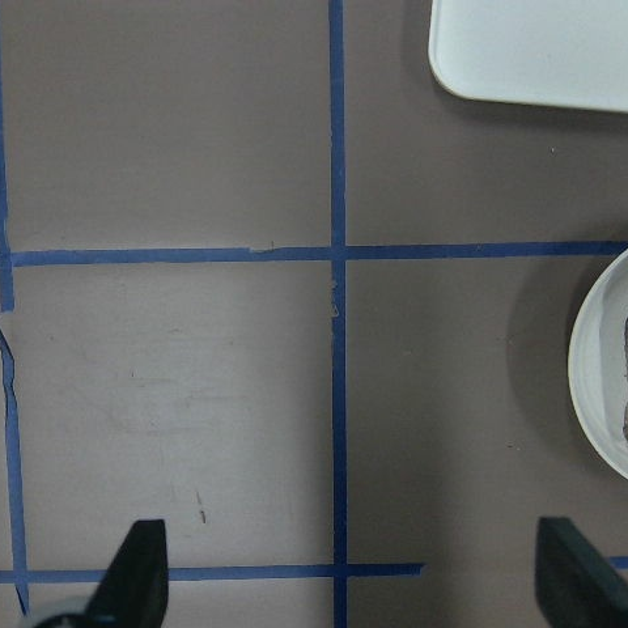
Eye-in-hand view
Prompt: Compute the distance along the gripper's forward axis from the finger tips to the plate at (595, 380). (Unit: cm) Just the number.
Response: 28.1

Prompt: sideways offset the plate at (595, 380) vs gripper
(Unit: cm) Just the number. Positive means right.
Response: 20.4

